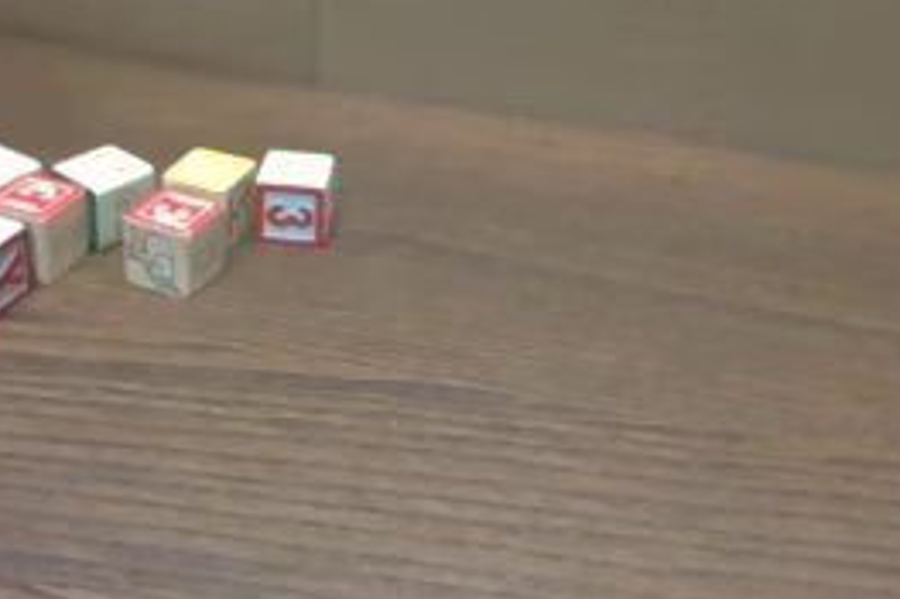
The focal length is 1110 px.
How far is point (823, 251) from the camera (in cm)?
52.7
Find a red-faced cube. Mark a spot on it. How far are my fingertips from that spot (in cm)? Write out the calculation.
Where the fingertips would meet: at (493, 564), depth ~ 9.5 cm
Red-faced cube: at (296, 176), depth ~ 47.2 cm
Ahead = object depth - fingertip depth = 47.2 - 9.5 = 37.7 cm
Right of the fingertips ~ -8.4 cm
Down from the fingertips ~ -2.6 cm
Distance = sqrt(ahead**2 + right**2 + down**2) = sqrt(37.7**2 + (-8.4)**2 + (-2.6)**2) = 38.7 cm
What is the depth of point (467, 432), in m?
0.383
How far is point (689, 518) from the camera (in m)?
0.357
